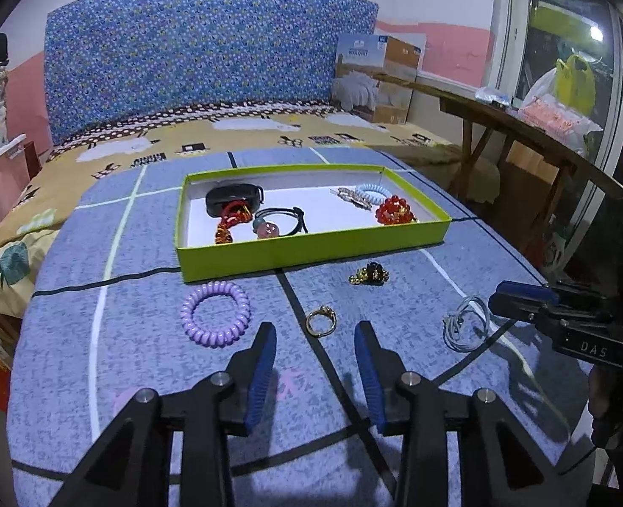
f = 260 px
Relative to the camera, the point at (350, 454) sits at a depth of 0.108 m.
The depth of the point at (510, 117) minus the depth of the point at (306, 323) comes out to 0.171 m.
The estimated depth of the point at (275, 452) from the camera is 0.106 m.
From where the picture was taken, the point at (280, 185) is about 0.331 m away.
The point at (357, 231) appears at a camera distance of 0.221 m.
The range from the camera to the point at (404, 348) is 0.169 m.
The segment joining the point at (280, 185) and the point at (275, 452) has a length of 0.297 m.
